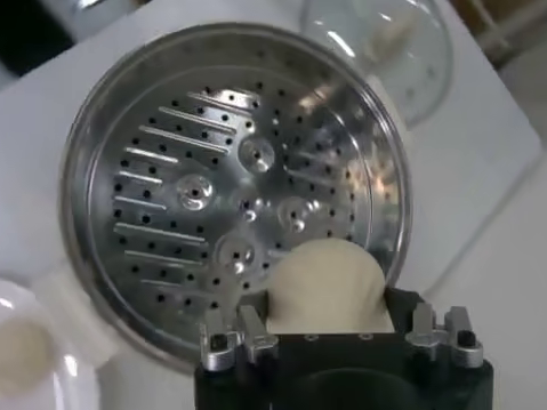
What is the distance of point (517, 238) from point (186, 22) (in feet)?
1.904

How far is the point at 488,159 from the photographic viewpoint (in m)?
0.648

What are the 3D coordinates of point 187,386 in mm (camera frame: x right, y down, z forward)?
(-109, 233, 491)

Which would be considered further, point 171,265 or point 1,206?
point 1,206

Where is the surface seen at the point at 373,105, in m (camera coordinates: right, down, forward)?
(0.097, -0.096, 0.357)

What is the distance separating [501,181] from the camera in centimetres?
65.1

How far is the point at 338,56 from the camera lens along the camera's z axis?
347 mm

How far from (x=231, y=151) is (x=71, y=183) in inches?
5.89

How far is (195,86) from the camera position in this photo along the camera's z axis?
38.3 centimetres

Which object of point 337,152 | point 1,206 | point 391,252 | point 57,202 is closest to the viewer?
point 57,202

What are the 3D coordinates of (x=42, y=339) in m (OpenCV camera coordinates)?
(-0.258, 0.152, 0.445)

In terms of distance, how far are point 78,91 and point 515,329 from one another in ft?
1.992

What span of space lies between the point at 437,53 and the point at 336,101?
36.1 centimetres

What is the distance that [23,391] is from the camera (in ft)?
1.451

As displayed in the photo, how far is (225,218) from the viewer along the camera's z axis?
0.380 metres

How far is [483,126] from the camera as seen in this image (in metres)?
0.651

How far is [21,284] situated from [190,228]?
0.218 m

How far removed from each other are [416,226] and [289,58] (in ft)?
1.198

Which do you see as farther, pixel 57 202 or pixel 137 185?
pixel 137 185

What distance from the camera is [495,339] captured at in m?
0.417

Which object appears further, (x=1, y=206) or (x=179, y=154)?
(x=1, y=206)

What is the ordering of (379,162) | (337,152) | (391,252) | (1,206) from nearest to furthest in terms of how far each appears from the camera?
(391,252), (379,162), (337,152), (1,206)

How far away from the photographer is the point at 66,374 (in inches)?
17.67
